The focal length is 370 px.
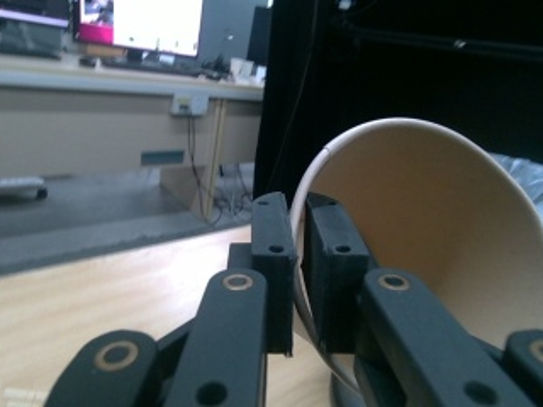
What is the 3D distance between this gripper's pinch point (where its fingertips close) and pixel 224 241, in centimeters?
57.0

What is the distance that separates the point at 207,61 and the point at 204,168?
2.018 feet

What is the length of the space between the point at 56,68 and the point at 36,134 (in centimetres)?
25.6

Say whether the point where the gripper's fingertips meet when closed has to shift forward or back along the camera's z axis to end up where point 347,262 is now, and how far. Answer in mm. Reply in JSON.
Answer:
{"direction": "back", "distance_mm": 34}

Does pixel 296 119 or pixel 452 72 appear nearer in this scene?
pixel 452 72

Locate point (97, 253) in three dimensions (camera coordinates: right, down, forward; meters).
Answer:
(-0.754, 0.217, 1.554)

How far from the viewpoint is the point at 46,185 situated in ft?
6.697

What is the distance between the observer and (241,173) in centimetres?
257.1

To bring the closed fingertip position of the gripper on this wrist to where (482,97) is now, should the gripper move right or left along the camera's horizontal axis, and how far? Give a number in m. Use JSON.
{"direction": "right", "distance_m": 0.667}

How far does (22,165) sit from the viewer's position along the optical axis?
1.338 meters

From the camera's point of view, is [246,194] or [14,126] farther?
[246,194]

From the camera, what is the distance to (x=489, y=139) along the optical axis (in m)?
1.201

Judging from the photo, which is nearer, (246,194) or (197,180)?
(197,180)

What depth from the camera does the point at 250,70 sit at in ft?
7.007

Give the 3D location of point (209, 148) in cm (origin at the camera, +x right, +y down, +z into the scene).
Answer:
(-31.0, -27.4, 181.7)

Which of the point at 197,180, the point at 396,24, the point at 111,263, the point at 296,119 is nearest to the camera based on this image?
the point at 111,263

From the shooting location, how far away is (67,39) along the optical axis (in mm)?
1633

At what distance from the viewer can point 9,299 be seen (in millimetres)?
438

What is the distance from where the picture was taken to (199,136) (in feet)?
5.741

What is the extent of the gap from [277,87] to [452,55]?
0.665m

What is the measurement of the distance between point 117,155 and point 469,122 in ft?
4.436

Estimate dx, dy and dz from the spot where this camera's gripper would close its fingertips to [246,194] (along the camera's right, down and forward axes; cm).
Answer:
(-17.0, -6.7, 229.5)

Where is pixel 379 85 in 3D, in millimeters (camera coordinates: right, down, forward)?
(433, -476, 1498)

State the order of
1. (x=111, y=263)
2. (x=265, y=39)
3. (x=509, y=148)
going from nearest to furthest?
(x=111, y=263) < (x=509, y=148) < (x=265, y=39)

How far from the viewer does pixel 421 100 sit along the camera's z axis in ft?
4.473

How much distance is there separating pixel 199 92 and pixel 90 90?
46.0cm

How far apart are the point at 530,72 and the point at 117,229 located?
1.725 m
